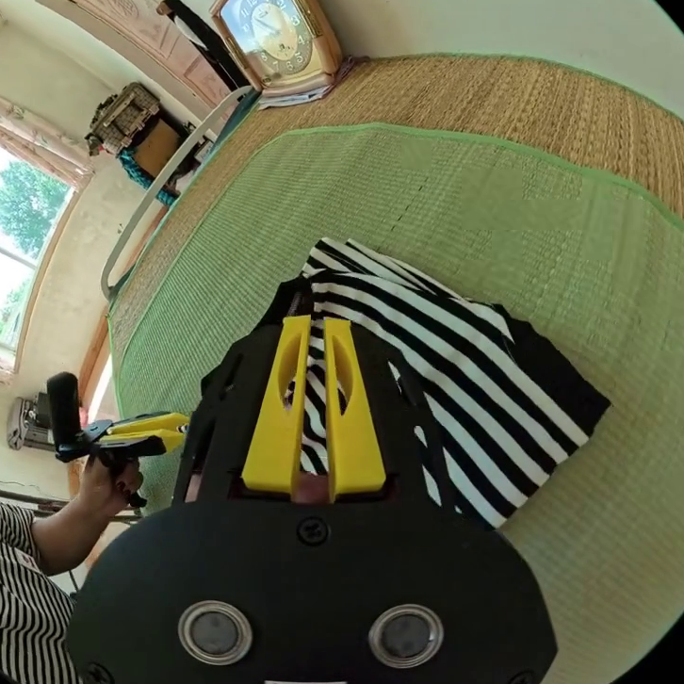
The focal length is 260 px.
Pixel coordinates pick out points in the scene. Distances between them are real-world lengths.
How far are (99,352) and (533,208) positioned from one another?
3668 millimetres

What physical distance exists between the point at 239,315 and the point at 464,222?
280mm

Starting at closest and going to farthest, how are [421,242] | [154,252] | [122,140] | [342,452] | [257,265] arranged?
[342,452]
[421,242]
[257,265]
[154,252]
[122,140]

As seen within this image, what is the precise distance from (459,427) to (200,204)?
0.667m

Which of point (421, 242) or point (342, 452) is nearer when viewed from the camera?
point (342, 452)

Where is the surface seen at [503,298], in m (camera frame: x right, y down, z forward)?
(0.128, -0.032, 0.185)

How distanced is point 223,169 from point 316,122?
282 millimetres

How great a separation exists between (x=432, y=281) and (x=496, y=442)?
5.10 inches

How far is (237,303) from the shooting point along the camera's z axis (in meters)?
0.333

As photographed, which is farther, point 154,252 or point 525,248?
point 154,252

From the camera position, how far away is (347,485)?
0.061 m

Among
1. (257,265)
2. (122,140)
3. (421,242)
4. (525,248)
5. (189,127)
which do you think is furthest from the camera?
(189,127)

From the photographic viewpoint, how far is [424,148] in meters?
0.254

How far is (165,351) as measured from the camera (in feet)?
1.299

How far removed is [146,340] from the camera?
0.445m

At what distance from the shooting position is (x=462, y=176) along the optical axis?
223 mm

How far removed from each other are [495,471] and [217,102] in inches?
73.15

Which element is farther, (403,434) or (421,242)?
(421,242)

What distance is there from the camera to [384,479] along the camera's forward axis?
0.063 m

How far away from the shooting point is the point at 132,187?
166.9 centimetres

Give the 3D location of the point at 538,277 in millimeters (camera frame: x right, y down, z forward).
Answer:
(156, -47, 173)

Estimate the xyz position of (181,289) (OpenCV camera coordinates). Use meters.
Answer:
(-0.300, -0.096, 0.428)

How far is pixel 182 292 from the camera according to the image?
1.381 ft
